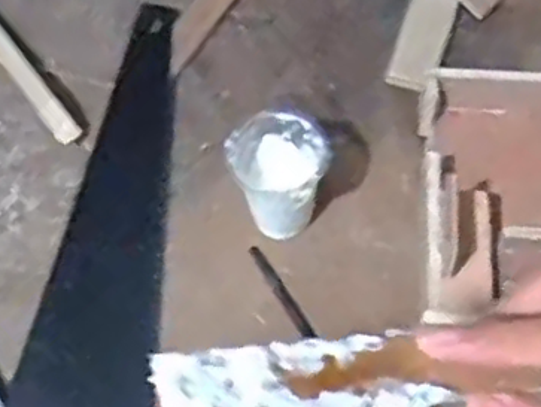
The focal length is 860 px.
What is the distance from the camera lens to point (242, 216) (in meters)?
0.679

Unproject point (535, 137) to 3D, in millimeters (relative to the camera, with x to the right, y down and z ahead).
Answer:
(192, -47, 617)

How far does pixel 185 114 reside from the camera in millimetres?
730

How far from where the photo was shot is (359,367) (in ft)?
0.821

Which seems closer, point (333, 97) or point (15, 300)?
point (15, 300)

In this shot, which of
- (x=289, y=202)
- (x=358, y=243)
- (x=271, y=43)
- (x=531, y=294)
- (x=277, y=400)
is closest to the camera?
(x=277, y=400)

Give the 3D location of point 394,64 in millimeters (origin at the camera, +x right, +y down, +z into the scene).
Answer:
(107, -120, 739)

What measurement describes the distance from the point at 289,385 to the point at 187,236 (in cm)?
43.5

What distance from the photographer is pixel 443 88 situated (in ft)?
2.115

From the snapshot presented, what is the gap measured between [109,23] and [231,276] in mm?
324

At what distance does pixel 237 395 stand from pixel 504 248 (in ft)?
1.246

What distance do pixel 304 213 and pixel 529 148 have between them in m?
0.170

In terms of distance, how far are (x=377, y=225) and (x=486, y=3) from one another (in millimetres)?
239

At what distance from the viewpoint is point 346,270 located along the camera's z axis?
67.0cm

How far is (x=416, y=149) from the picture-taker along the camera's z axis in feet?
2.263

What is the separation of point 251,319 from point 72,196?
0.596 feet

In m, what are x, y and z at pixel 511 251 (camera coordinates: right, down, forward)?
(0.162, 0.032, 0.575)

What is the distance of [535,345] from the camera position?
254mm

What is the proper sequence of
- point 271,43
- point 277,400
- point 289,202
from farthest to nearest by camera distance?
point 271,43, point 289,202, point 277,400

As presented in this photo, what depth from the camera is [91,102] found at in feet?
2.436

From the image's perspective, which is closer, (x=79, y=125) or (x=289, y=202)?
(x=289, y=202)

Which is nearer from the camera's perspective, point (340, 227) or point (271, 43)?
point (340, 227)

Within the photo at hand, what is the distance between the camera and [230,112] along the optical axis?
74.0cm
